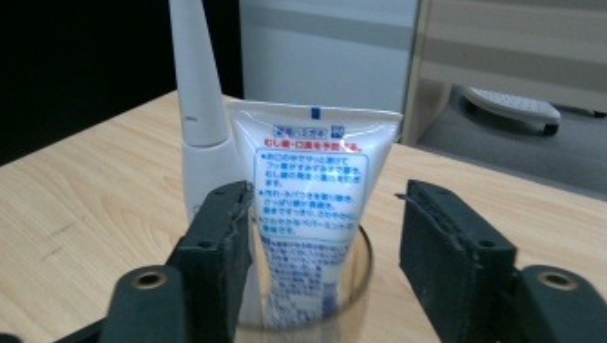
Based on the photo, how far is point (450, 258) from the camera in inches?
3.04

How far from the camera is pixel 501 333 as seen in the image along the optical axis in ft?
0.23

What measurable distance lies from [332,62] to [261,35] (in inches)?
12.24

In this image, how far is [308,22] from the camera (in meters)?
1.40

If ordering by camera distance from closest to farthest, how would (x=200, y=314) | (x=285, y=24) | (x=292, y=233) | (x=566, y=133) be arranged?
(x=200, y=314), (x=292, y=233), (x=285, y=24), (x=566, y=133)

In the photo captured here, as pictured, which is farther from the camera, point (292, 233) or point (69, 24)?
point (69, 24)

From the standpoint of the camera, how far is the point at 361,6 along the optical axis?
127.7cm

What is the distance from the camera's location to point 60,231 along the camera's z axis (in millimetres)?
314

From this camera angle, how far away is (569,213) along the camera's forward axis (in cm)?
33.0

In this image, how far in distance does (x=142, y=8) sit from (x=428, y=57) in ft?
2.99

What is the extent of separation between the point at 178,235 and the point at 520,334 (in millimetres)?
280

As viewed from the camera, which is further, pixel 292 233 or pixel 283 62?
pixel 283 62

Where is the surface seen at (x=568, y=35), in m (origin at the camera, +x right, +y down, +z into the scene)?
(0.688, -0.353, 1.052)

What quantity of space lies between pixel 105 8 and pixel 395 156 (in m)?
1.07

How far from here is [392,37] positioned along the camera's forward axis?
1271mm

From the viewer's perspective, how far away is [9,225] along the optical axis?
320mm

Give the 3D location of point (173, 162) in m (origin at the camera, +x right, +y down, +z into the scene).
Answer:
(-0.134, -0.009, 0.401)

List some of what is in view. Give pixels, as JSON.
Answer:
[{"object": "slim white toothbrush handle", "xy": [192, 86]}]
